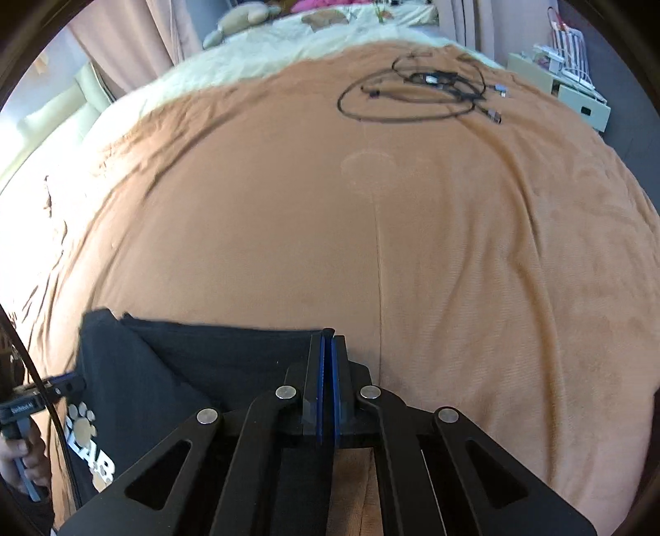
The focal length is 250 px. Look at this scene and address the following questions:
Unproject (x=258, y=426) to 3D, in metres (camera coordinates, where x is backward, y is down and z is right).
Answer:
(-0.064, 0.044, -0.020)

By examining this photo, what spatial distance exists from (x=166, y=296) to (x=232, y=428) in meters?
0.182

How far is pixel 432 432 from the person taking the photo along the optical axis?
6.4cm

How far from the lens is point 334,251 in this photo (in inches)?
7.10

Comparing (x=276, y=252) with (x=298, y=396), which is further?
(x=276, y=252)

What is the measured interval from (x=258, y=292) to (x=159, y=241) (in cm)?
17.4

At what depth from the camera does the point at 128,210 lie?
33.7 cm

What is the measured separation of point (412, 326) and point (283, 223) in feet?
0.431

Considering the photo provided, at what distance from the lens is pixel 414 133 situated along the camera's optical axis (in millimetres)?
240

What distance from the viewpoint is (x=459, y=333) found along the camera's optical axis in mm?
130

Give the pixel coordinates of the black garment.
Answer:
(173, 371)

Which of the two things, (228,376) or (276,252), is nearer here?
(228,376)

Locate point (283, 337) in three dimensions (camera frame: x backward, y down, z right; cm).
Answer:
(-15.3, 3.7, -2.6)

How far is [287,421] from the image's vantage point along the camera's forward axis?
71 millimetres

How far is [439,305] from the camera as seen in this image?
0.142m

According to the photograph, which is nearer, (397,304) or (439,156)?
(397,304)

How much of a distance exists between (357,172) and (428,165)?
6.8cm

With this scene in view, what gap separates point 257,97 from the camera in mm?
399
